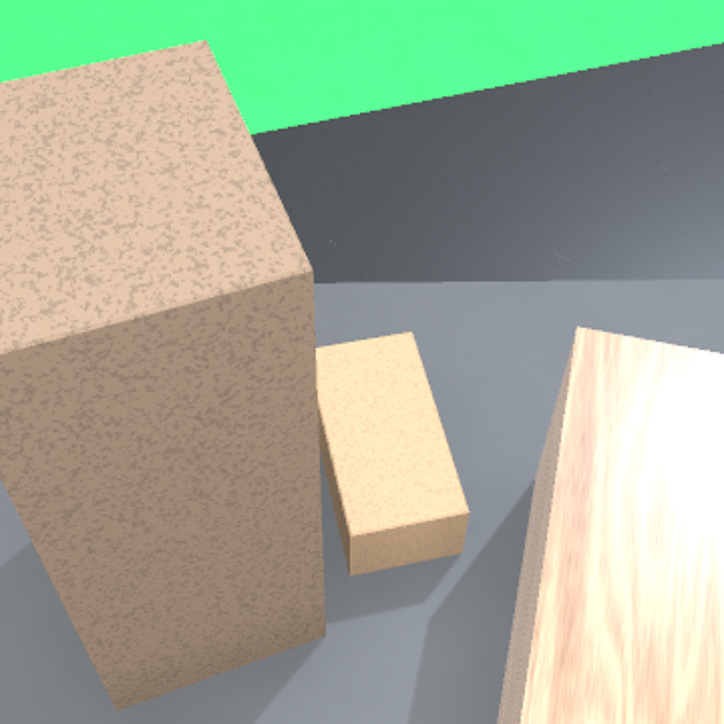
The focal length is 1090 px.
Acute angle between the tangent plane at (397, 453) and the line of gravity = 90°
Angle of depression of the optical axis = 53°
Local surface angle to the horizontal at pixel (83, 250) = 0°
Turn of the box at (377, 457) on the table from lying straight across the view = 77°
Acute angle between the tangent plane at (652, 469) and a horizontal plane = 0°
